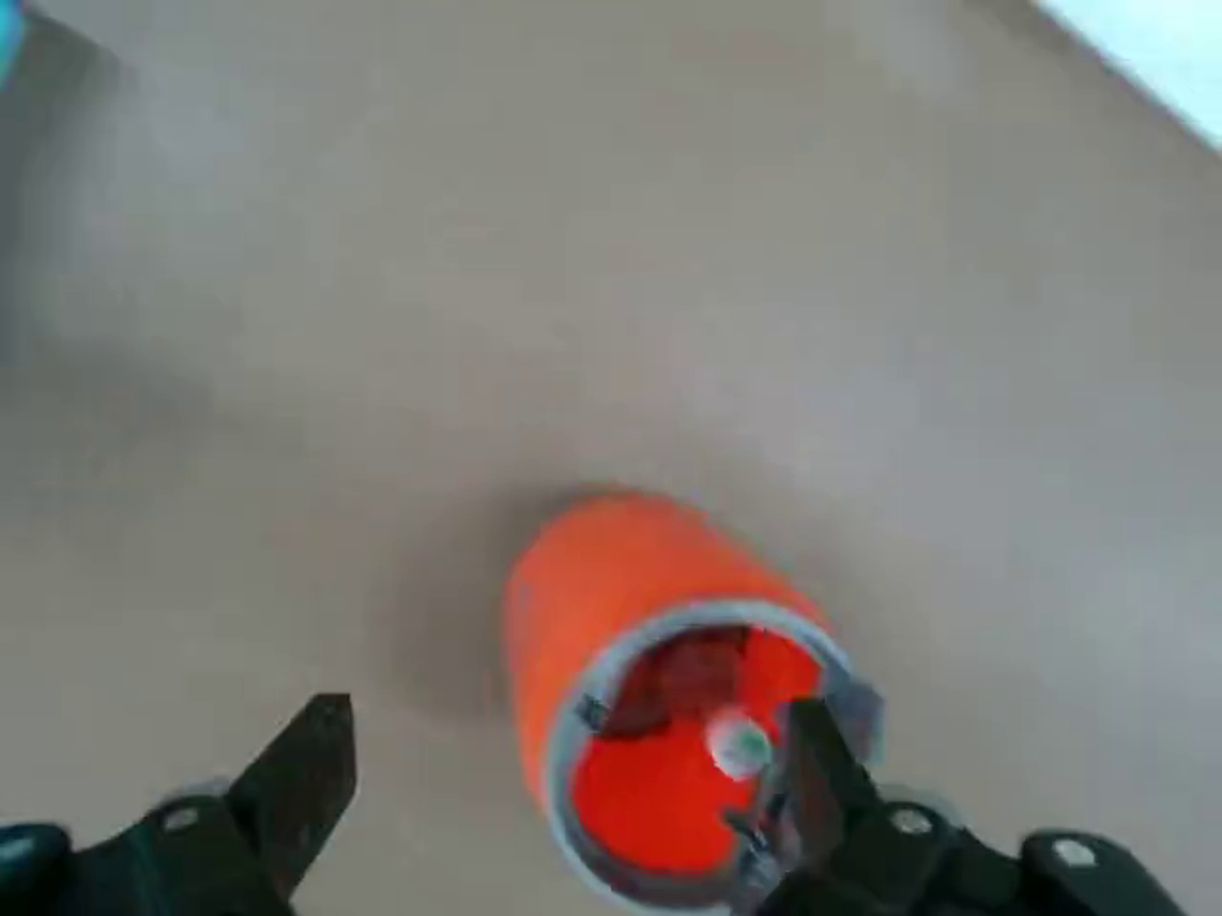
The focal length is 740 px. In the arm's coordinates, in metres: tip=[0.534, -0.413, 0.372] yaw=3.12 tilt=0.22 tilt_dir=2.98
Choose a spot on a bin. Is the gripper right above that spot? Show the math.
Bin: pixel (631, 628)
Going straight down, the gripper lands at: (494, 460)
Gap right in the picture: about 0.051 m
Gap up in the picture: about -0.052 m
Picture right, in the arm's axes = (cos(yaw), sin(yaw)) = (cos(3.12), sin(3.12)) = (-1.000, 0.022)
Picture up, in the arm's axes = (-sin(yaw), cos(yaw)) = (-0.022, -1.000)
Move = gap right * picture right + gap up * picture up = 0.051 * (-1.000, 0.022) + (-0.052) * (-0.022, -1.000) = (-0.050, 0.053) m
New position = tip + move = (0.534, -0.413) + (-0.050, 0.053) = (0.484, -0.360) m
Length of the move = sqrt((-0.050)^2 + 0.053^2) = 0.073 m
Lined up (within 0.02 m)? 0.073 >= 0.02, so no
